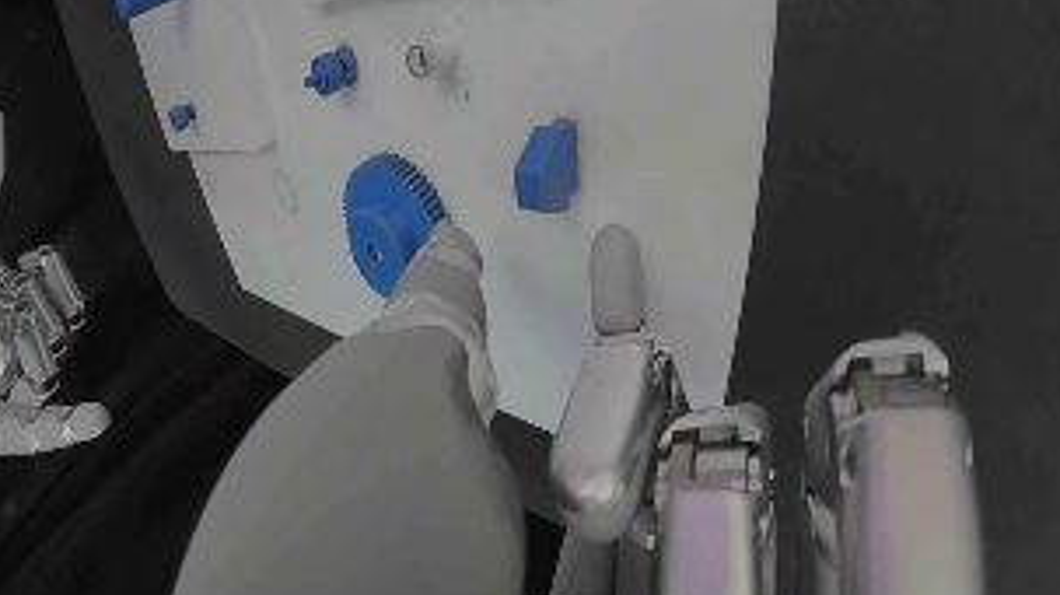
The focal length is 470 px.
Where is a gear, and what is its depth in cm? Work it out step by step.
Location: (400, 211)
Edge pixels: (353, 258), (417, 170)
Size in pixels = √((417 - 353)² + (258 - 170)²) = 109 px
Physical size ≈ 4.6 cm
Distance from the camera = focal length × physical size / size in pixels = 470 × 4.6 / 109 = 19.8 cm
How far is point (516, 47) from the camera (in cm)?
13.9
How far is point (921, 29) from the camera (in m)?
0.080
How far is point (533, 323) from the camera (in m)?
0.203
